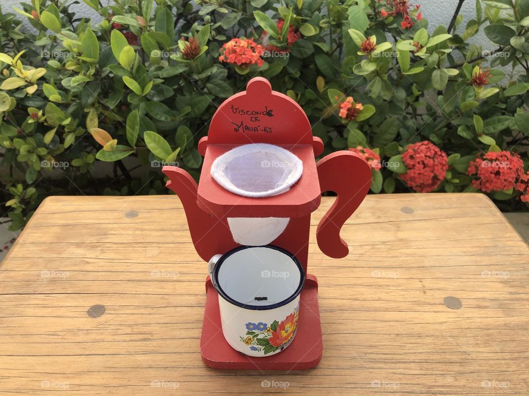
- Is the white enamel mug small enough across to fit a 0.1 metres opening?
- yes
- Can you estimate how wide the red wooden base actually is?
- 0.093 metres
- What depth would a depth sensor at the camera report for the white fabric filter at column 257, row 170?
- 0.517 metres
